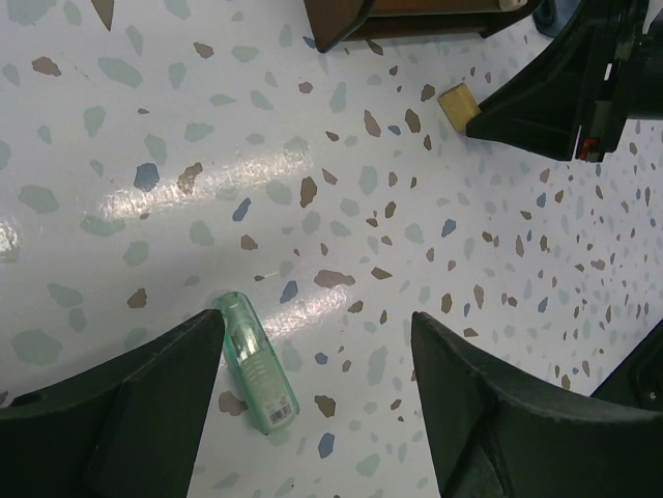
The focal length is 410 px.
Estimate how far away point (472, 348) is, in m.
0.103
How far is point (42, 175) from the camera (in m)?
0.189
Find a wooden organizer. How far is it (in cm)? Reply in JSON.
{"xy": [339, 20], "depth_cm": 24.5}
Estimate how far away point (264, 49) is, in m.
0.250
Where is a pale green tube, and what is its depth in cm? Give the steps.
Position in the image: (250, 353)
Edge pixels: (224, 294), (283, 427)
Apparent size = sqrt((283 - 224)^2 + (427 - 294)^2) = 145 px
Actual size ≈ 8.4 cm
Distance = focal length * actual size / apparent size = 410 * 8.4 / 145 = 23.8 cm
